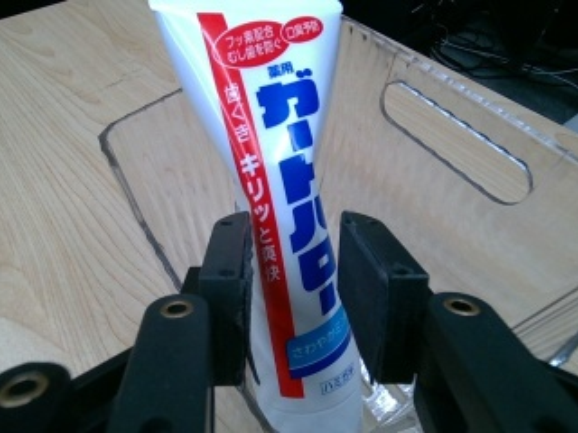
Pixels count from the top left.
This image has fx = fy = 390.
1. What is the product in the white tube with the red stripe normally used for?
It is toothpaste, which is normally used for cleaning teeth.
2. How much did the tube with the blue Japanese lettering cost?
Can't tell from the photo.
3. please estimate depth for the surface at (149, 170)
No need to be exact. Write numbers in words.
One hundred fourteen millimetres
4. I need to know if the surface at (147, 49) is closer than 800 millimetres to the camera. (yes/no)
Yes
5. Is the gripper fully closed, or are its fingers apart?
The gripper's fingers are apart, with the tube between them.
